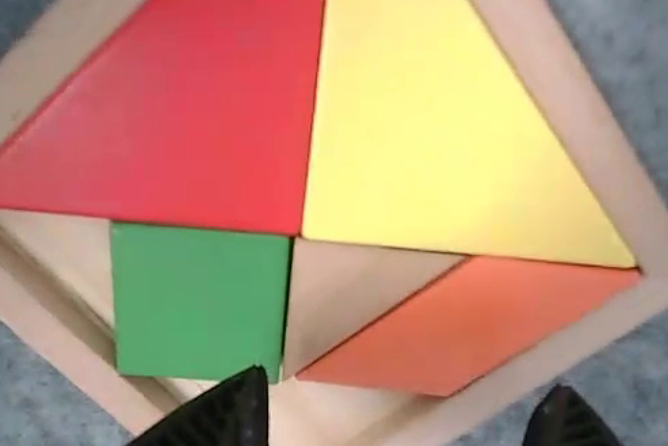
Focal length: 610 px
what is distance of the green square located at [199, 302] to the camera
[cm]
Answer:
about 13.8 cm
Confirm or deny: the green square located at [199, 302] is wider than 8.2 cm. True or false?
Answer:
false
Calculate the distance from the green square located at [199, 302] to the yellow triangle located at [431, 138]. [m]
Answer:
about 0.060 m
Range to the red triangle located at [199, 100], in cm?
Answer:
about 12.0 cm
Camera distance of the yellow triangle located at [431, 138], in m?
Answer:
about 0.123 m
